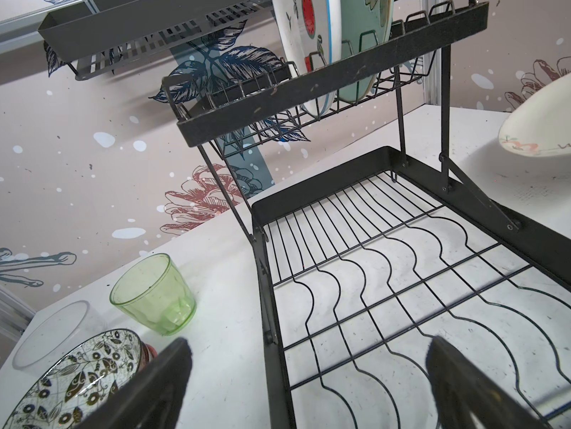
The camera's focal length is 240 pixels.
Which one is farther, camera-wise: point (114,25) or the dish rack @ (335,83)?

Looks like point (114,25).

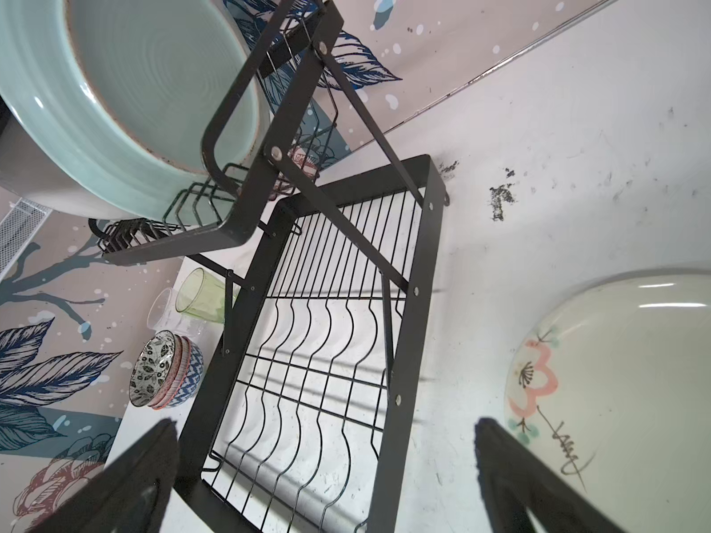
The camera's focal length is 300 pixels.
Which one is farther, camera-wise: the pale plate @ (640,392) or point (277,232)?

Looks like point (277,232).

